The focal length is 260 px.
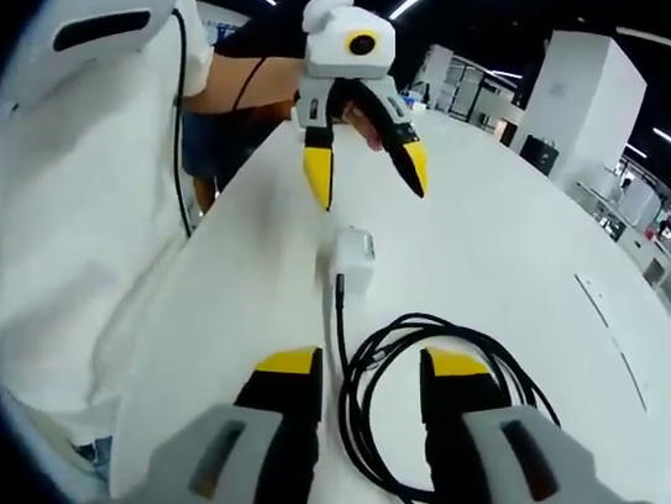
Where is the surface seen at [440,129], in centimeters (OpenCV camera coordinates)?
(46.0, -55.4, 100.7)

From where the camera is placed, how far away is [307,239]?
273 millimetres

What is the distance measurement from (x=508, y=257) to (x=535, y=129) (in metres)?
3.17

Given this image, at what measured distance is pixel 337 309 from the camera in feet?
0.64

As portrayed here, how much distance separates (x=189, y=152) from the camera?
0.75 meters

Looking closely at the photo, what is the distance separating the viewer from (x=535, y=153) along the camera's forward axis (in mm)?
2011

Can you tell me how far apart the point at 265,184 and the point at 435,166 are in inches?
15.96

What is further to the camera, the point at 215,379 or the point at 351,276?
the point at 351,276

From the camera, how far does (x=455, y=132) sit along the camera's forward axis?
1.05 m

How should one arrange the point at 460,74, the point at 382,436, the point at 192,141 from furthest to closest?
1. the point at 460,74
2. the point at 192,141
3. the point at 382,436

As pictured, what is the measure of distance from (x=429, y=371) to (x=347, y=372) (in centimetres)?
8.3

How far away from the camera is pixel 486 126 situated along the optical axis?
4.62 metres

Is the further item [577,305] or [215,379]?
[577,305]

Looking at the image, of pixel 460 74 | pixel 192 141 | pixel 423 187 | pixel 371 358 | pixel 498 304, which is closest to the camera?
pixel 371 358

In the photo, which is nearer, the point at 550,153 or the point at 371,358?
the point at 371,358

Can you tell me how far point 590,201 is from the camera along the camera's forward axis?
1782 millimetres

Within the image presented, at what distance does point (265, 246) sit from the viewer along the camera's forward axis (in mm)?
254

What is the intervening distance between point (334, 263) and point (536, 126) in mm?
3403

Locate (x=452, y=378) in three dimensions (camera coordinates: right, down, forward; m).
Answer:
(0.042, 0.048, 0.082)

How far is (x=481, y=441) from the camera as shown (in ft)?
0.15

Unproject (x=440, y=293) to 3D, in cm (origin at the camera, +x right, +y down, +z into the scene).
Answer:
(10.4, 4.3, 24.4)

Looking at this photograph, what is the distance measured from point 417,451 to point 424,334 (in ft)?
0.32

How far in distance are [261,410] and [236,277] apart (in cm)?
16.6
